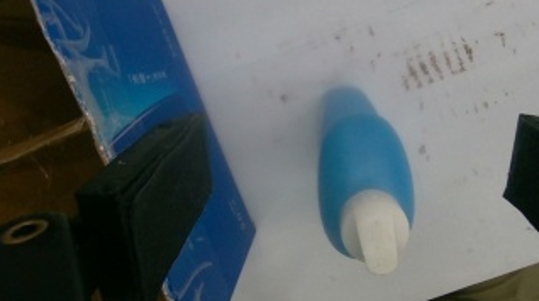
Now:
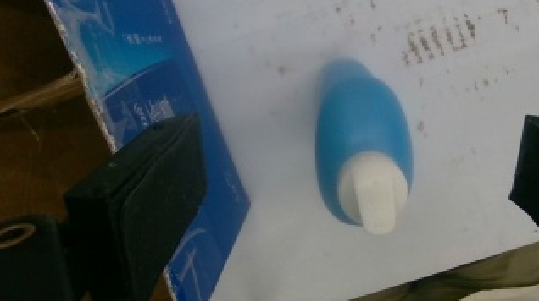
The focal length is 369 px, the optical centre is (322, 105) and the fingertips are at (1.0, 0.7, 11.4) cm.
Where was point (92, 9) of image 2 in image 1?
[99, 55]
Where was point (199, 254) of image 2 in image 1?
[206, 288]
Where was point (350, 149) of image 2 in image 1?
[351, 188]
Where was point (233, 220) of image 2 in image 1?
[238, 249]
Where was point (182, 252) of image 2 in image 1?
[190, 288]
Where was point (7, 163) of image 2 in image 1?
[18, 203]
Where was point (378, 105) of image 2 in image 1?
[378, 142]
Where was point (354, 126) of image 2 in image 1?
[354, 165]
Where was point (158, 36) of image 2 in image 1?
[162, 72]
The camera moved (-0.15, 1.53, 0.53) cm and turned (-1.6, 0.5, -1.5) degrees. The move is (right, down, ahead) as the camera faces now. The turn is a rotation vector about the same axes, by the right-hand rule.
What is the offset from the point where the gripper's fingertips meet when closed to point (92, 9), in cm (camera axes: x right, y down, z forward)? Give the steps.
Match in image 1: (99, 55)
Lens distortion: small
Corrected for the turn = (99, 55) rotated by (1.6, -0.5, 1.5) degrees = (95, 38)
Parallax in y = 38 - 9 = 29 px
Pixels from centre = 38 - 105 = -67 px
Depth = (focal length * move down - pixels from centre * move ahead) / parallax = (369 * 1.53 - (-67) * 0.53) / 29 = (564.57 - (-35.51)) / 29 = 600.08 / 29 = 20.7 cm
Right of the camera ~ -13.0 cm
Down from the camera ~ -5.5 cm
Offset = (right, down, depth) - fingertips = (-13.0, -5.5, 20.7) - (1.0, 0.7, 11.4) = (-14.0, -6.2, 9.3) cm
Would closing now pinch that exact spot? no
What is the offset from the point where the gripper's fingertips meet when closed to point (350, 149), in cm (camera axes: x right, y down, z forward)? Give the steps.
Match in image 1: (351, 188)
Lens distortion: small
Corrected for the turn = (351, 188) rotated by (1.6, -0.5, 1.5) degrees = (346, 178)
Parallax in y = 178 - 149 = 29 px
Pixels from centre = 178 - 105 = 73 px
Depth = (focal length * move down - pixels from centre * move ahead) / parallax = (369 * 1.53 - 73 * 0.53) / 29 = (564.57 - 38.69) / 29 = 525.88 / 29 = 18.1 cm
Right of the camera = (x - centre x) * depth / focal length = (350 - 322) * 18.1 / 369 = 1.4 cm
Down from the camera = (y - centre y) * depth / focal length = (149 - 105) * 18.1 / 369 = 2.2 cm
Offset = (right, down, depth) - fingertips = (1.4, 2.2, 18.1) - (1.0, 0.7, 11.4) = (0.4, 1.5, 6.7) cm
Would closing now pinch that exact spot? no
